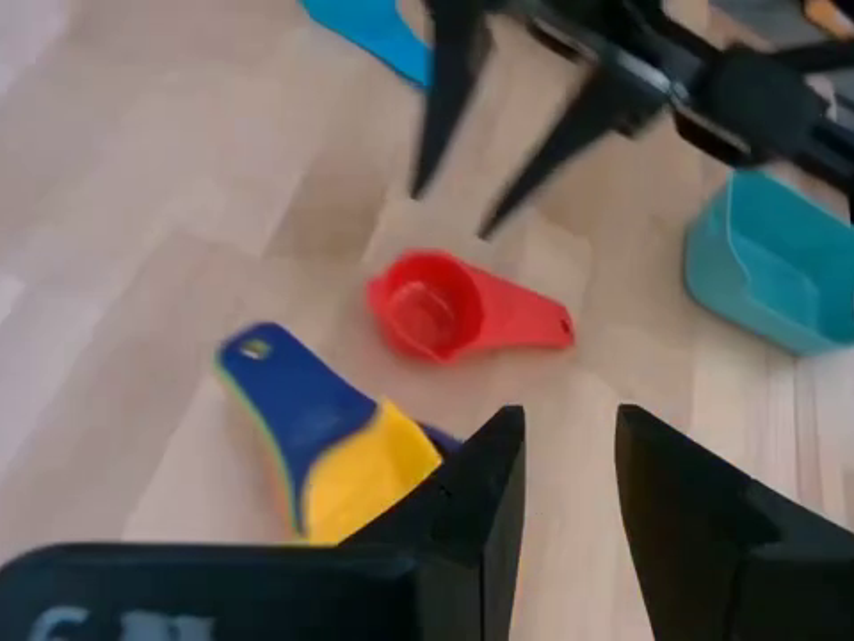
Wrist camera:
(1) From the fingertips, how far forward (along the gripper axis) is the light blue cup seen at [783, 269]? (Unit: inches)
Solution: 14.8 inches
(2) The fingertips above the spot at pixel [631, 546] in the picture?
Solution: yes
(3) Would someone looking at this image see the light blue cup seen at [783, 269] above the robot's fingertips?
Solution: yes
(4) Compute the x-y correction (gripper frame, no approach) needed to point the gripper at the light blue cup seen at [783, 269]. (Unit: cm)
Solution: 21.6 centimetres right and 6.5 centimetres down
